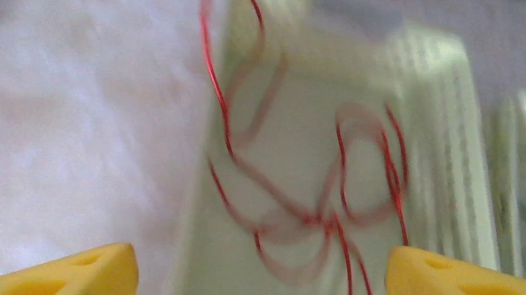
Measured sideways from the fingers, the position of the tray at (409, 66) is 13.8 cm to the right.
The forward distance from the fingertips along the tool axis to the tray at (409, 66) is 25.2 cm.
